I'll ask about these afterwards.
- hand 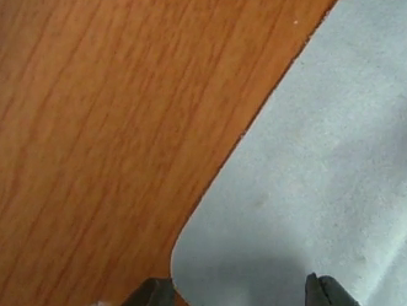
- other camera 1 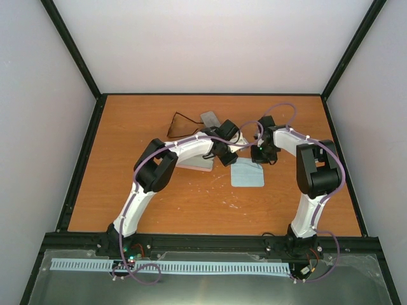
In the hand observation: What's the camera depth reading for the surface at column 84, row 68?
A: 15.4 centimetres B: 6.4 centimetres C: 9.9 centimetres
C
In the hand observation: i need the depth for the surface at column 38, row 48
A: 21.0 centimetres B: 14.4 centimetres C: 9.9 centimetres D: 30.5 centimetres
C
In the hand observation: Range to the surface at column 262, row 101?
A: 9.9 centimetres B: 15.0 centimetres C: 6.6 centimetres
A
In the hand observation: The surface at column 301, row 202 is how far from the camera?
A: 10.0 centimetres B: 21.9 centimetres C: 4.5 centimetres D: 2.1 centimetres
A
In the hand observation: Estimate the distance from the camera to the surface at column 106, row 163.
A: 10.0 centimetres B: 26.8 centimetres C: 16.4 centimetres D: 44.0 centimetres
A
